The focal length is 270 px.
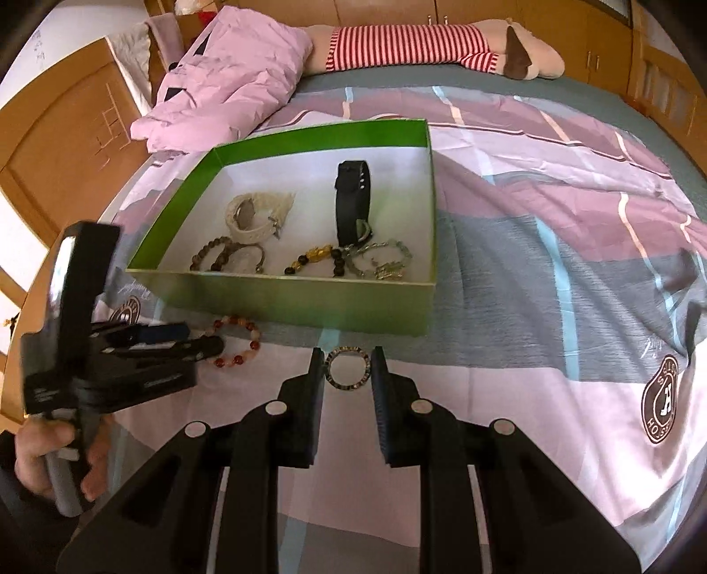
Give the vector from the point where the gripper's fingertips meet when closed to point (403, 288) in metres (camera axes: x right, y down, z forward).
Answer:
(0.026, -0.036, 0.011)

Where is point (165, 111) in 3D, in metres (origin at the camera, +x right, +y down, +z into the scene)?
(-0.420, -0.402, 0.413)

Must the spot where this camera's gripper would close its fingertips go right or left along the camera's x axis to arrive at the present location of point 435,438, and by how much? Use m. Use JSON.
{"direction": "right", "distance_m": 0.021}

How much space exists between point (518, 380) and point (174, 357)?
0.234m

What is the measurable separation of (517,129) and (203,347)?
1.717 ft

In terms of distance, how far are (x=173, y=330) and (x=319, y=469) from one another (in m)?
0.177

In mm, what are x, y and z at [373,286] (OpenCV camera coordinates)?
(12, 0, 144)

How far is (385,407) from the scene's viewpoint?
79 mm

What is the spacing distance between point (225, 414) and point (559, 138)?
59.6 cm

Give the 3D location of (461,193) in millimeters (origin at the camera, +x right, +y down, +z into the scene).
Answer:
(114, -98, 253)

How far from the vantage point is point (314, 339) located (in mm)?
207

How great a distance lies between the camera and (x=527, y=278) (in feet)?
0.648

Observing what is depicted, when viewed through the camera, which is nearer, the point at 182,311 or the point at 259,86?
the point at 182,311

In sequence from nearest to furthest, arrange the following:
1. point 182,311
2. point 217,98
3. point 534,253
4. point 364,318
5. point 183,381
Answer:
point 183,381, point 364,318, point 534,253, point 182,311, point 217,98

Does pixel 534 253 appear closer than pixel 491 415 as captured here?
No

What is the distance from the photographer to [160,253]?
0.241m

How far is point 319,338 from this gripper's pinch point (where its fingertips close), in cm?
8.1

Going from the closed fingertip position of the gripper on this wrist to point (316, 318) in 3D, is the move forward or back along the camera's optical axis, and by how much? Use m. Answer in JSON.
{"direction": "forward", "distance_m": 0.066}

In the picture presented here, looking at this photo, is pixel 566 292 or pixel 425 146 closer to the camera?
pixel 566 292

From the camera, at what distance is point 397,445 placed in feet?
0.214

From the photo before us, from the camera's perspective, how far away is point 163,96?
0.422m

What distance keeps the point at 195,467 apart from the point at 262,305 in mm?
148

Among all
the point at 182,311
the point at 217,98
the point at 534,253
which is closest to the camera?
the point at 534,253

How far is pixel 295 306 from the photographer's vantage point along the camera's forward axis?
18.4cm

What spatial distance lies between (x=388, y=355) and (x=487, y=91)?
2.108 feet

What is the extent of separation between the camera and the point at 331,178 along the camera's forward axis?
0.310 m

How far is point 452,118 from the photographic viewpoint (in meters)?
0.370
